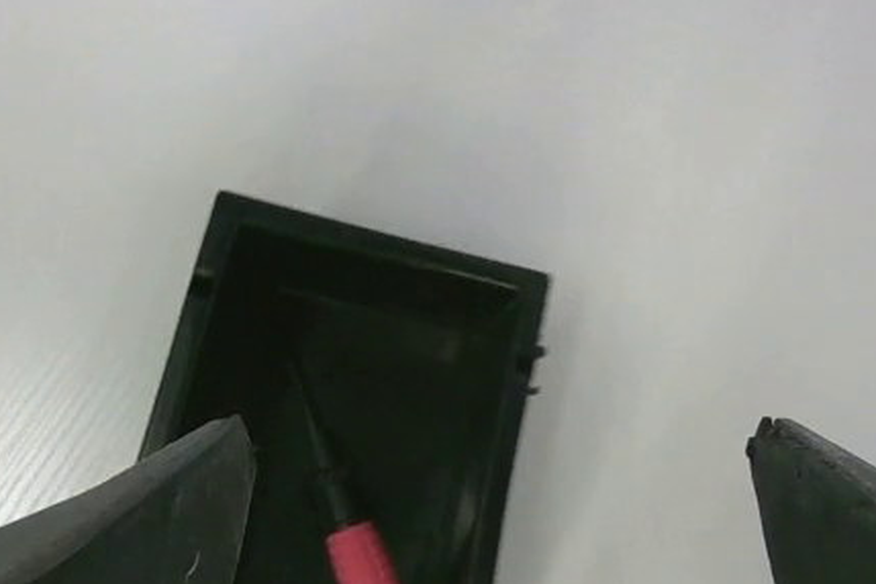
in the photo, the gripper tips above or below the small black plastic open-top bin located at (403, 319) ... below
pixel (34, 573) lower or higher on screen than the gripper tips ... lower
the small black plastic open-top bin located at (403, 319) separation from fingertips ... 232 millimeters
